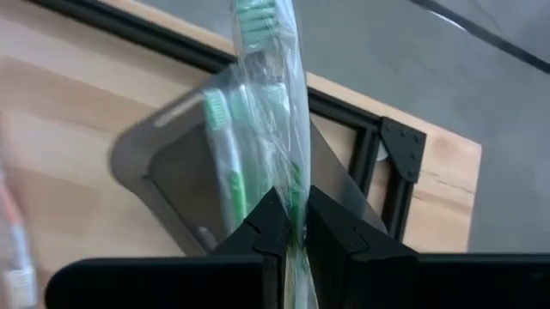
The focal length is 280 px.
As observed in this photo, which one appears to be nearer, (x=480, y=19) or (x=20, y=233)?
(x=20, y=233)

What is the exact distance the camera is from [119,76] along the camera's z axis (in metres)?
0.26

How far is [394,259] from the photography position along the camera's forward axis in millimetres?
42

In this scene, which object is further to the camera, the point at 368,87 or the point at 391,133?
the point at 368,87

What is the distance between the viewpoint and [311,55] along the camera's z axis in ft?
4.20

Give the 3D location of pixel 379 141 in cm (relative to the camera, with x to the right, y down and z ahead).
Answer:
(11.6, -1.2, 30.7)

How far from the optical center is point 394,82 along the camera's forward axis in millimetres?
1384

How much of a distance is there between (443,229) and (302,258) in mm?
324

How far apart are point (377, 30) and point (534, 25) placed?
1.12 meters

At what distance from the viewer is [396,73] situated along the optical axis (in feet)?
4.58

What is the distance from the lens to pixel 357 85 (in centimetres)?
132.9

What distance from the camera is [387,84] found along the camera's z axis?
4.509ft

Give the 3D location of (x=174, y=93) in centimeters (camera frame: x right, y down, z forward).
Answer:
(-9.7, -5.8, 27.4)

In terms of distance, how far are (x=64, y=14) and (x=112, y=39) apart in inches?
1.71

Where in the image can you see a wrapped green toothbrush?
(274, 102)

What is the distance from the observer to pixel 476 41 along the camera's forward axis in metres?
1.56

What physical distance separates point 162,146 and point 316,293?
0.720ft

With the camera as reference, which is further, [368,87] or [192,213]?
[368,87]
